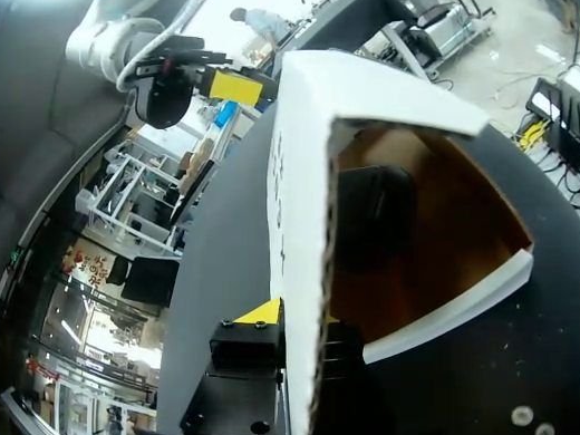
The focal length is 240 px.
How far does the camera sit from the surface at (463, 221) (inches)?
4.6
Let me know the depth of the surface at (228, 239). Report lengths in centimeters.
40.6
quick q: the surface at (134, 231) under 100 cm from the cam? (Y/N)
N
